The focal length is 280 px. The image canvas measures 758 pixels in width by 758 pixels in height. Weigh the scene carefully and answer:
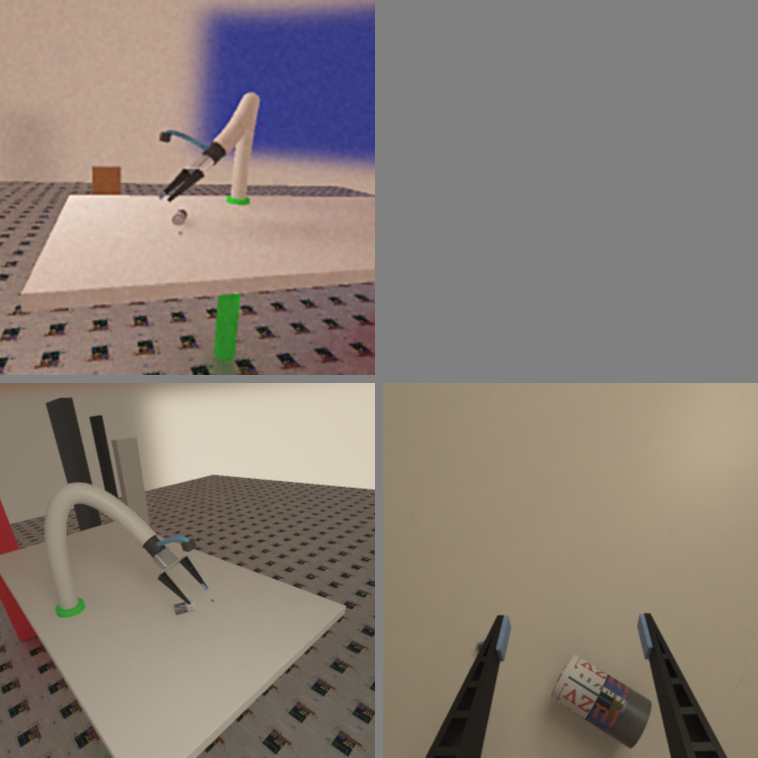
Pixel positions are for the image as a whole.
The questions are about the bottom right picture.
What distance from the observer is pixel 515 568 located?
9.19 inches

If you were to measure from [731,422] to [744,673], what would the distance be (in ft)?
0.663

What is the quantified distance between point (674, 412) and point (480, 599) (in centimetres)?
23.2

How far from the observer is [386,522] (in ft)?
0.849

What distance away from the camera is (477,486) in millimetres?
252

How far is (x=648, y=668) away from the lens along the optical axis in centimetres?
20.5

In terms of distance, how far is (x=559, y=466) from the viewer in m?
0.245

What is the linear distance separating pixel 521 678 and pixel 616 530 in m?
0.140

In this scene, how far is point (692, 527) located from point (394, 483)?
27.3 cm

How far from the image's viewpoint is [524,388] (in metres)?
0.264

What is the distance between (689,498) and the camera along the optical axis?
223 millimetres

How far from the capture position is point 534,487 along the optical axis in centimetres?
24.4

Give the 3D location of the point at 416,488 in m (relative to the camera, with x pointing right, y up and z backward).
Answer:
(-0.144, 0.076, -0.261)

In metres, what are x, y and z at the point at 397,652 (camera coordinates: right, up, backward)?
(-0.145, -0.068, -0.235)
